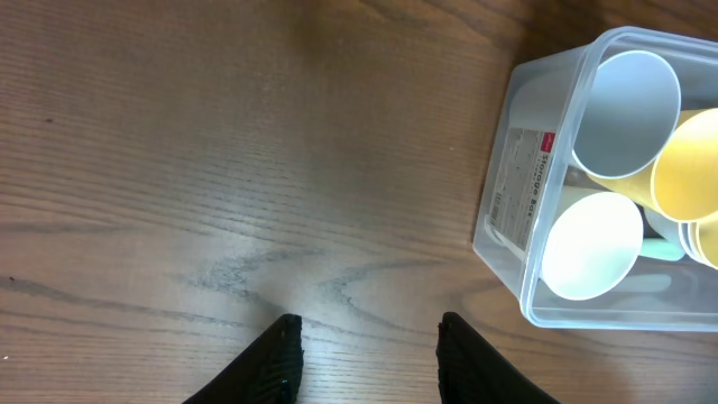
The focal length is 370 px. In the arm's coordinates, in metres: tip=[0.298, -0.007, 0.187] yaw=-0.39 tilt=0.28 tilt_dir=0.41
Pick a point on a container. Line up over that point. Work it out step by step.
Container: pixel (662, 299)
Spot straight below the gripper: (311, 182)
Error right in the picture ~ 0.370 m
Error up in the picture ~ -0.139 m
Picture right, in the arm's axes = (cos(yaw), sin(yaw)) = (cos(-0.39), sin(-0.39)) = (0.925, -0.380)
Picture up, in the arm's axes = (-sin(yaw), cos(yaw)) = (0.380, 0.925)
Move = error right * picture right + error up * picture up = 0.370 * (0.925, -0.380) + (-0.139) * (0.380, 0.925) = (0.289, -0.269) m
New position = tip + move = (0.298, -0.007) + (0.289, -0.269) = (0.587, -0.276) m
Length of the move = sqrt(0.289**2 + (-0.269)**2) = 0.395 m
Already lined up (within 0.02 m)? 0.395 >= 0.02, so no
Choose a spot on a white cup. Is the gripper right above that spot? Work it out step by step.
White cup: pixel (629, 119)
Spot straight below the gripper: (311, 182)
Error right in the picture ~ 0.210 m
Error up in the picture ~ 0.051 m
Picture right, in the arm's axes = (cos(yaw), sin(yaw)) = (cos(-0.39), sin(-0.39)) = (0.925, -0.380)
Picture up, in the arm's axes = (-sin(yaw), cos(yaw)) = (0.380, 0.925)
Move = error right * picture right + error up * picture up = 0.210 * (0.925, -0.380) + 0.051 * (0.380, 0.925) = (0.214, -0.033) m
New position = tip + move = (0.298, -0.007) + (0.214, -0.033) = (0.512, -0.040) m
Length of the move = sqrt(0.214**2 + (-0.033)**2) = 0.217 m
Lined up (within 0.02 m)? 0.217 >= 0.02, so no
